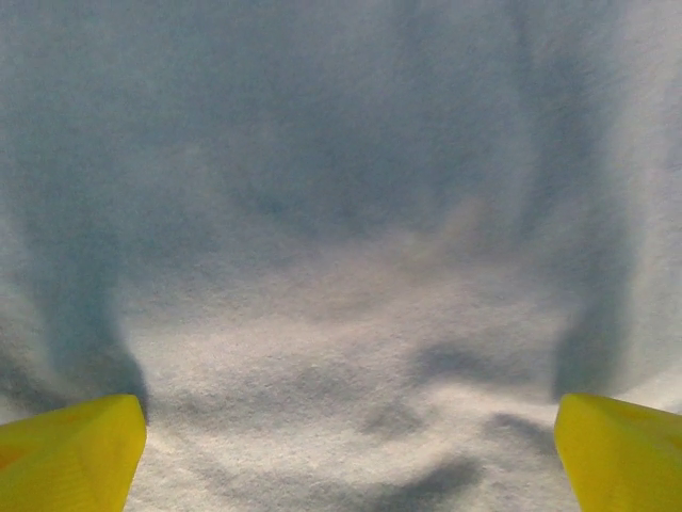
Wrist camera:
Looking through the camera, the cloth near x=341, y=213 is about 89 mm away.
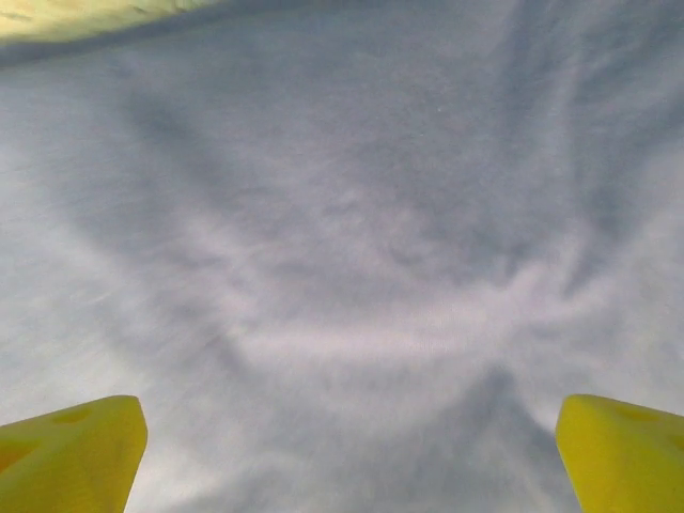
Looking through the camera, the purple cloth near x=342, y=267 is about 150 mm away.
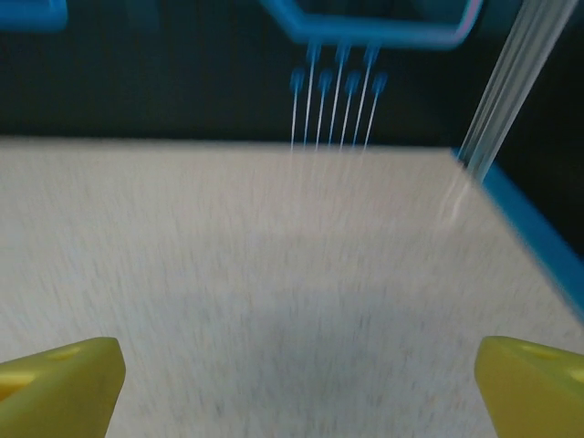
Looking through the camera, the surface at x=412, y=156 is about 505 mm away.
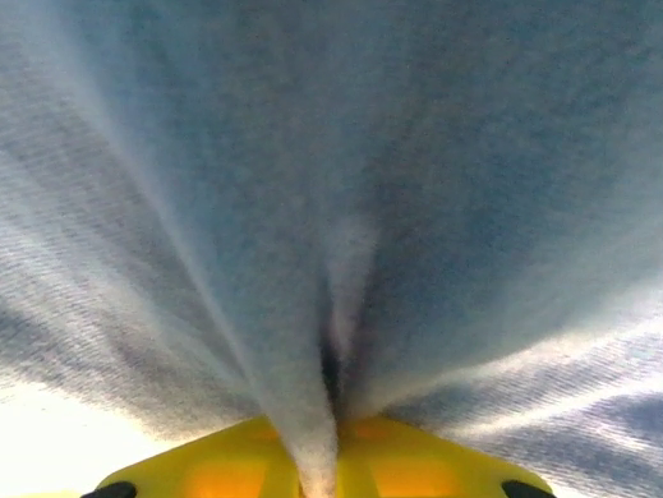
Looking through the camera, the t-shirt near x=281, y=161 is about 63 mm away.
